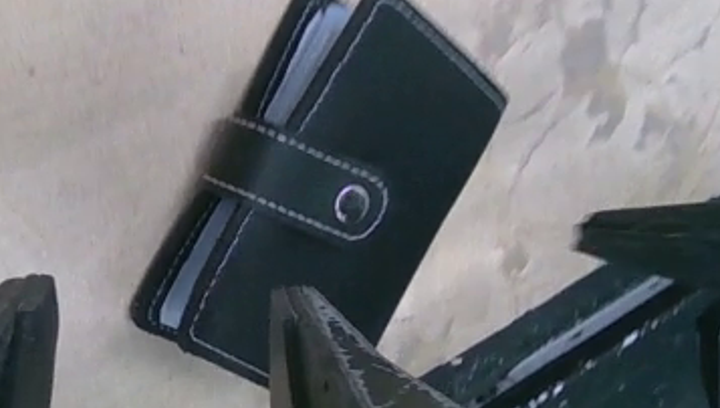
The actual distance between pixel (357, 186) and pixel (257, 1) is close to 6 cm.
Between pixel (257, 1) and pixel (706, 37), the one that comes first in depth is pixel (257, 1).
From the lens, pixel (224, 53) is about 23 cm away.
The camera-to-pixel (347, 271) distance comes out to 24 cm.
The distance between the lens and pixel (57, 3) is 19 cm.
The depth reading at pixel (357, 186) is 23 cm.
